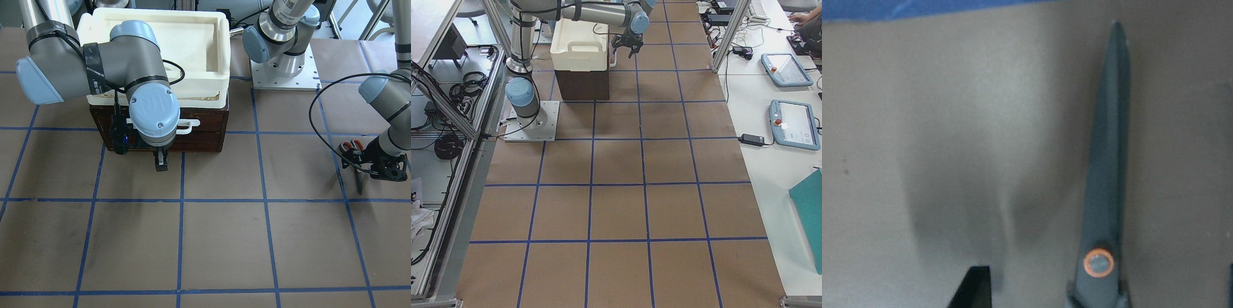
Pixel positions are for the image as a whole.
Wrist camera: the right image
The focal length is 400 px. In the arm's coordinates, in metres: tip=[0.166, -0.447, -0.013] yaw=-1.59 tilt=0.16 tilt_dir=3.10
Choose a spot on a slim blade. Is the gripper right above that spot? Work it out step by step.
Slim blade: pixel (1109, 156)
Spot straight below the gripper: (1107, 275)
Error right in the image ≈ -0.001 m
Error up in the image ≈ 0.053 m
Image right, in the arm's axes = (cos(yaw), sin(yaw)) = (cos(-1.59), sin(-1.59)) = (-0.019, -1.000)
Image up, in the arm's axes = (-sin(yaw), cos(yaw)) = (1.000, -0.019)
Move = error right * image right + error up * image up = -0.001 * (-0.019, -1.000) + 0.053 * (1.000, -0.019) = (0.053, 0.000) m
Target = tip + move = (0.166, -0.447) + (0.053, 0.000) = (0.219, -0.447) m
Distance to move = sqrt(0.053^2 + 0.000^2) = 0.053 m
Lined up (within 0.02 m)? 0.053 >= 0.02, so no
